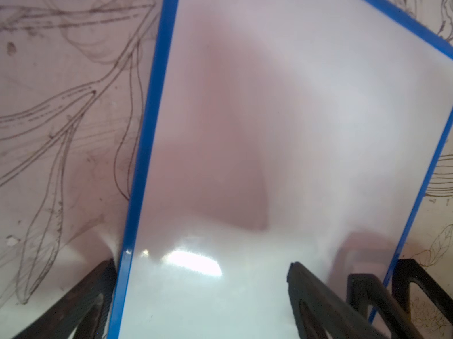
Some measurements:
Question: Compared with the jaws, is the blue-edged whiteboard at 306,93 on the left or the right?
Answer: right

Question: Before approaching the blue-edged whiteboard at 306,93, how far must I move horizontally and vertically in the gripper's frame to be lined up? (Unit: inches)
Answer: right: 2 / up: 3

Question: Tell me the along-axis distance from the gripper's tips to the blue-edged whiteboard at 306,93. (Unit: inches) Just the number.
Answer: 2

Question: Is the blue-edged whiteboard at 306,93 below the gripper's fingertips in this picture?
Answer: no

